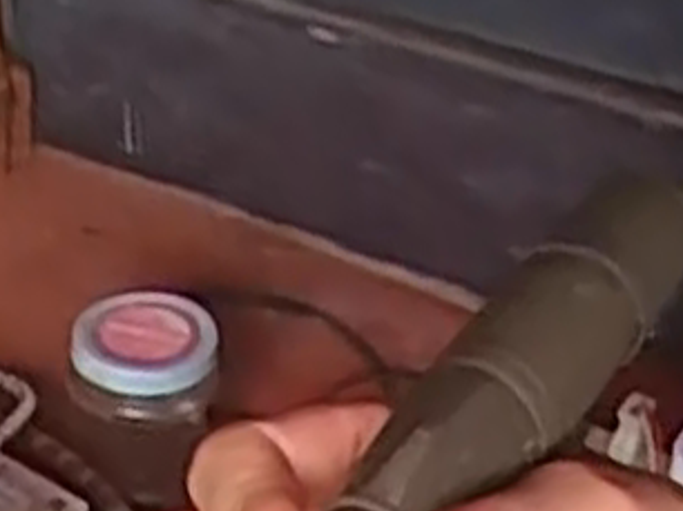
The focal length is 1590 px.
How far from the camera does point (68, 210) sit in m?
1.028

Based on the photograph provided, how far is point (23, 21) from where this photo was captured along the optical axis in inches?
39.96

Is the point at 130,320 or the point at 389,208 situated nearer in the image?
the point at 130,320

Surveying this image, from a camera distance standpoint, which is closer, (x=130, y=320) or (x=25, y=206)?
(x=130, y=320)

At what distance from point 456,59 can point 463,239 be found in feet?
0.368

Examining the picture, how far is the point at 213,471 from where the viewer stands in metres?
0.282

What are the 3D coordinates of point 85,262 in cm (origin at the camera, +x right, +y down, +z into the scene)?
(-15.9, 0.3, 101.7)

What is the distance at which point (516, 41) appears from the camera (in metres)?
0.874

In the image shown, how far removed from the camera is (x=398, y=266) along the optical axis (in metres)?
0.965

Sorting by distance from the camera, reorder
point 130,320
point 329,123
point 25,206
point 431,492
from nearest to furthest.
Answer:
point 431,492, point 130,320, point 329,123, point 25,206

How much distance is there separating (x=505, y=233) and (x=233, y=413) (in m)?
0.188

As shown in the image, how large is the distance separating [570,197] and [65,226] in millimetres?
325

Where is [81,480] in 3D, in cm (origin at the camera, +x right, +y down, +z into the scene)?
(-12.6, 10.9, 80.0)

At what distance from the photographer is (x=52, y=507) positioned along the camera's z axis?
759 mm

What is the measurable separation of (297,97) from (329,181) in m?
0.054

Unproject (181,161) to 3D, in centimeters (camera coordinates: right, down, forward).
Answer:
(-9.9, -5.9, 100.1)

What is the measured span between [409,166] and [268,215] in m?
0.106

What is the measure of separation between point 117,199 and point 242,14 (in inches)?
6.60

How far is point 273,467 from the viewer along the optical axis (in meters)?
0.281

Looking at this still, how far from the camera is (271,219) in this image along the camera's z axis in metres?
0.977

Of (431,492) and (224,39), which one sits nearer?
(431,492)

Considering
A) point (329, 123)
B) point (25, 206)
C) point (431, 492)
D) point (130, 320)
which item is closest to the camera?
point (431, 492)

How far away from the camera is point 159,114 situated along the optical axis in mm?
990
